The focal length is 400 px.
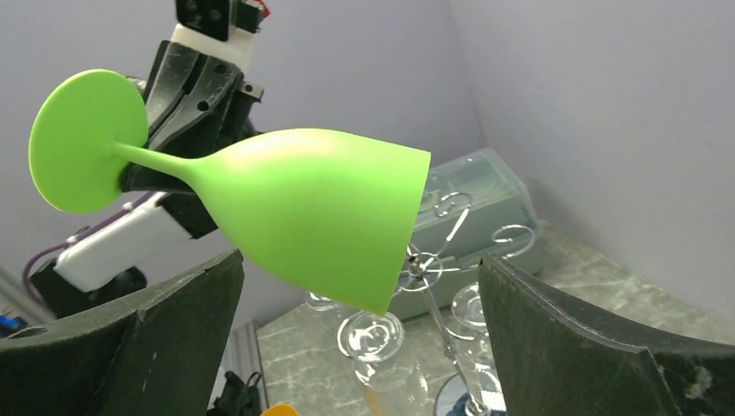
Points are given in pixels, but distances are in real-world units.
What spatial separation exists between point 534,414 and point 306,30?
2.664 feet

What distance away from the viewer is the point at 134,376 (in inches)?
3.30

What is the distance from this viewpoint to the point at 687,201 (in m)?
0.554

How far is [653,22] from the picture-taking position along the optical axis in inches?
18.79

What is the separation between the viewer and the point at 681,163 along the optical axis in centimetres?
53.2

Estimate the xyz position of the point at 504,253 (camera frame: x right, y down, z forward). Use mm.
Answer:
(253, 84, 734)

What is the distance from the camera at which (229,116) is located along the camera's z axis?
312mm

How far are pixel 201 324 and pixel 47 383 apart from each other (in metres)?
0.053

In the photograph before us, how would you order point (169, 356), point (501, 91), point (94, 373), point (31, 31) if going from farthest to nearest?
1. point (501, 91)
2. point (31, 31)
3. point (169, 356)
4. point (94, 373)

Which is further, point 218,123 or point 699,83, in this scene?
point 699,83

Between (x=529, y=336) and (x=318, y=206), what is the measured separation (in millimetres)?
93

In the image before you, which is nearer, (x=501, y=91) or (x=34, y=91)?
(x=34, y=91)

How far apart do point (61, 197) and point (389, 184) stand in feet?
0.518

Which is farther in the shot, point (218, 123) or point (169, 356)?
point (218, 123)

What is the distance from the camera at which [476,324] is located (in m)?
0.344

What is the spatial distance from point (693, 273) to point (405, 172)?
0.658m

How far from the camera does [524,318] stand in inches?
4.04

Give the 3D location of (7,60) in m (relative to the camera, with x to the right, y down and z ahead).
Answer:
(-0.580, -0.238, 0.652)

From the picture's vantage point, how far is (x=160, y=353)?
0.094 m

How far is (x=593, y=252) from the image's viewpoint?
78.1cm

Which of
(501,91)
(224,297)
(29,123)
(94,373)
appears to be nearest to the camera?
(94,373)

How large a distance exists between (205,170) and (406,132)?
0.788 metres

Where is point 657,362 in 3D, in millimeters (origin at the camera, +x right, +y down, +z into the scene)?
(40, 21, 54)
